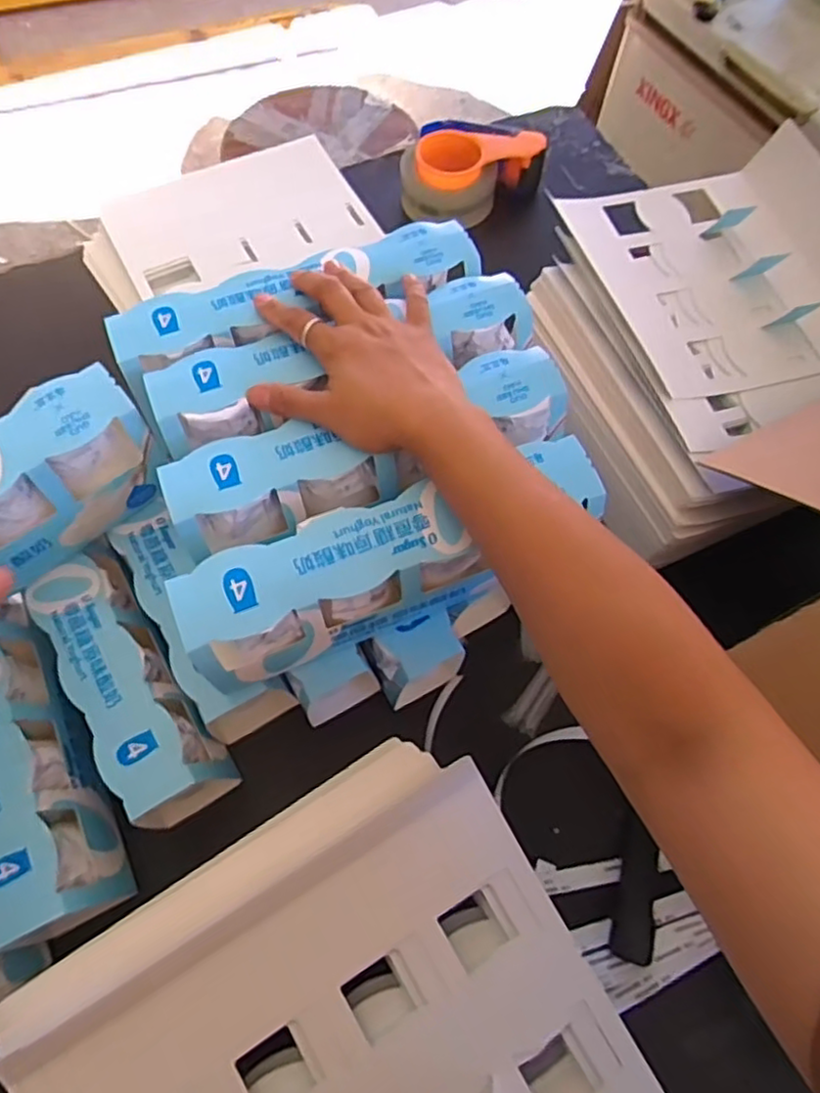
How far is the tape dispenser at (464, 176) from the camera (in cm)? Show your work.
Endpoints: (401, 155), (544, 154)
True span ≈ 16.8 cm
Apparent span = √((544 − 401)² + (155 − 154)²) = 143 px
Focal length ≈ 660 px
Distance = focal length × true span / apparent span = 660 × 16.8 / 143 = 77.5 cm
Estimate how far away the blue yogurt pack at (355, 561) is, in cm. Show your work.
Endpoints: (179, 639), (602, 486)
True span ≈ 30.3 cm
Apparent span = √((602 − 179)² + (639 − 486)²) = 450 px
Distance = focal length × true span / apparent span = 660 × 30.3 / 450 = 44.4 cm
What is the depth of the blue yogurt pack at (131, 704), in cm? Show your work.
Endpoints: (51, 571), (193, 814)
True span ≈ 21.2 cm
Apparent span = √((193 − 51)² + (814 − 571)²) = 281 px
Distance = focal length × true span / apparent span = 660 × 21.2 / 281 = 49.8 cm
